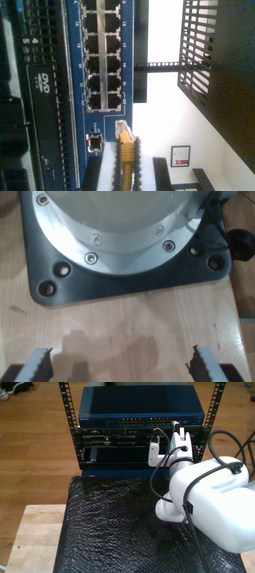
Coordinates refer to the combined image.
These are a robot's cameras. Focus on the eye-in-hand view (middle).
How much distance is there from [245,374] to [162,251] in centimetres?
10.5

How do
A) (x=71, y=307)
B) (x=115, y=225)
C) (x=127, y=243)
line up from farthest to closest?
(x=71, y=307), (x=127, y=243), (x=115, y=225)

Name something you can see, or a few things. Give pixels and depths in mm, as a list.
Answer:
- wooden table [131,326]: 176 mm
- dark plate [127,282]: 174 mm

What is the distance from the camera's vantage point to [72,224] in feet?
0.51

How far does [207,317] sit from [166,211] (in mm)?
87

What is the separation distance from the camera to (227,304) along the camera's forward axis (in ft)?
0.59

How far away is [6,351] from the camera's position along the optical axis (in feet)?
0.56

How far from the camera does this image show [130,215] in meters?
0.12

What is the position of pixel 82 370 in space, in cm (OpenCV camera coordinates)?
(-3.2, 5.8, 17.2)

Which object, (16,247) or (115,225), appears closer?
(115,225)

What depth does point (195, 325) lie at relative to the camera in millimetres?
177

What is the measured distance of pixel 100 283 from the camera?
0.572 ft

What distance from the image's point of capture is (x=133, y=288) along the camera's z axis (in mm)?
174

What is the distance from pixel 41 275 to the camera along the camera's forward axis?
174mm

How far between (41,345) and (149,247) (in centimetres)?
10.2

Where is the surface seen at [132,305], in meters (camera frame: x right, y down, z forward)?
(0.003, 0.013, 0.178)

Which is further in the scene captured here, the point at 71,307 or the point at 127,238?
the point at 71,307

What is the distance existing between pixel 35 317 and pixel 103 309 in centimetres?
4.9
